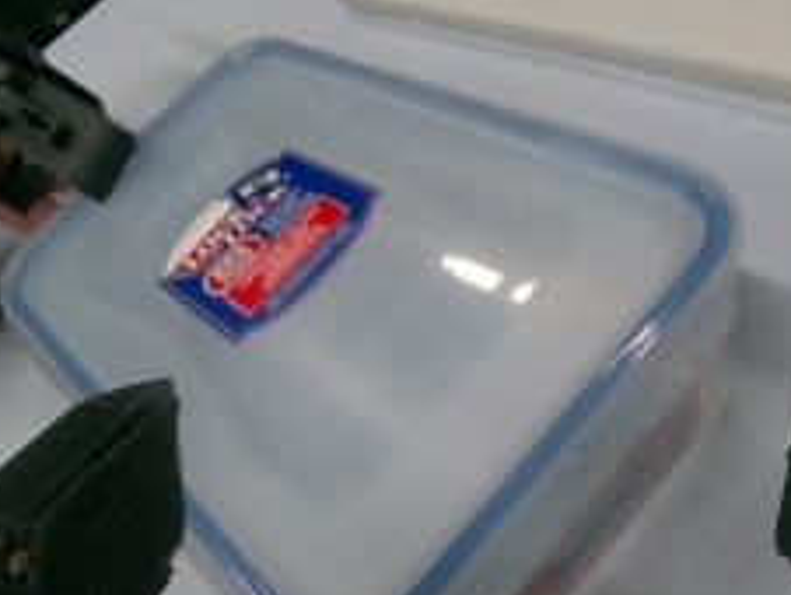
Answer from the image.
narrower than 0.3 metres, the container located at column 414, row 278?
Yes.
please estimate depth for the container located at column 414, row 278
Around 16.6 centimetres.
